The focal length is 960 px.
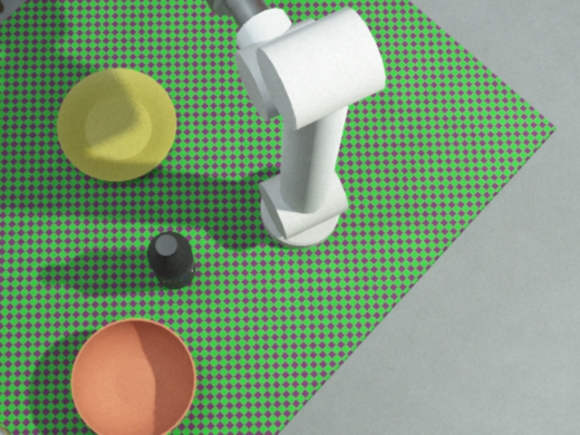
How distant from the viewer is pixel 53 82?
1588mm

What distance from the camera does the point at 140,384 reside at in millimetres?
1485

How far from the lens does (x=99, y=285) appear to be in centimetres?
151.9

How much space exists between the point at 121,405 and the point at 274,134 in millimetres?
498

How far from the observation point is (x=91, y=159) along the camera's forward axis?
5.094 feet

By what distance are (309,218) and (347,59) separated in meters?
0.484

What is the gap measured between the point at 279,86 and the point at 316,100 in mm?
42

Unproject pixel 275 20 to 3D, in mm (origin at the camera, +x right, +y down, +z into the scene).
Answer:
(-19, -248, 1211)

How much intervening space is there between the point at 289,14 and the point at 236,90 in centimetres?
16.3

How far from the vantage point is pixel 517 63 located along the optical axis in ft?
8.314

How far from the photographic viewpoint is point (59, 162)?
5.116ft

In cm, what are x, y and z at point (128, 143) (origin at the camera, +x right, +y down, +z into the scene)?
(-26.4, -12.1, 156.8)

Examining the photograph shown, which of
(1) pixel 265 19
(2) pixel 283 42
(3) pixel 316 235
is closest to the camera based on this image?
(2) pixel 283 42

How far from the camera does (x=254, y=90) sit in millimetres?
1207

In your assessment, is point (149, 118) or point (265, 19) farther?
point (149, 118)

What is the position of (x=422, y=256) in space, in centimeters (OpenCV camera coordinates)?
(21.4, 6.4, 155.7)

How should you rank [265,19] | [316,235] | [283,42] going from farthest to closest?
[316,235], [265,19], [283,42]

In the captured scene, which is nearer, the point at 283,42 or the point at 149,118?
the point at 283,42

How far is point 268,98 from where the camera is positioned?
118.1 cm

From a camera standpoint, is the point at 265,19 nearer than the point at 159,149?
Yes

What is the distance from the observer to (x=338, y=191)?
143.3 centimetres

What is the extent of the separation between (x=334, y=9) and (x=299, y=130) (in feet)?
1.949

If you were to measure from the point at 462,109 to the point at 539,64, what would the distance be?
1014mm
